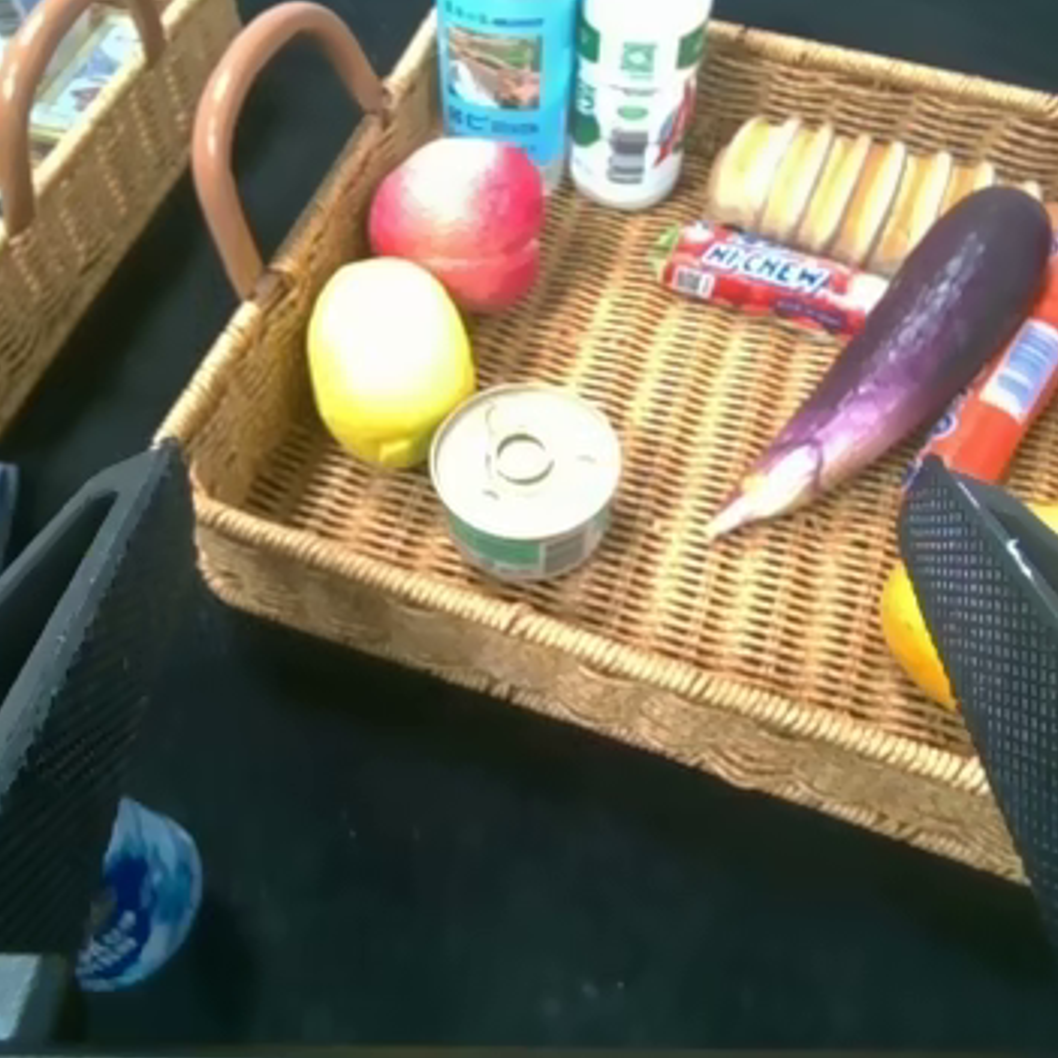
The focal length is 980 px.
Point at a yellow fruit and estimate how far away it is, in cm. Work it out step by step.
Pixel: (390, 354)
Opposite edges: (390, 260), (390, 465)
Size in pixels = 465 − 260 = 205 px
Actual size ≈ 7.7 cm
Depth = focal length × actual size ÷ size in pixels = 980 × 7.7 ÷ 205 = 36.8 cm
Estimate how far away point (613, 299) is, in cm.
43.3
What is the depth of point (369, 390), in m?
0.353
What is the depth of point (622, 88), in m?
0.400
